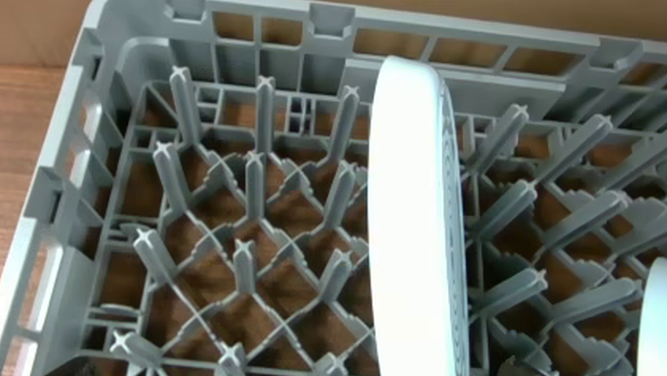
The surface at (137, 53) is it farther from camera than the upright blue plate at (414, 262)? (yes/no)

Yes

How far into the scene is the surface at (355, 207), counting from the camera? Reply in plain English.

The distance between the lens and the surface at (355, 207) is 373 mm.

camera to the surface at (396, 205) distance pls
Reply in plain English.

In this image, the depth of the surface at (396, 205) is roughly 178 mm.

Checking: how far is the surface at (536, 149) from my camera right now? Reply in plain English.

From the look of it, the surface at (536, 149) is 416 mm from the camera.

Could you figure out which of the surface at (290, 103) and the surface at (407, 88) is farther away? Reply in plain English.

Of the surface at (290, 103) and the surface at (407, 88), the more remote from the camera is the surface at (290, 103).

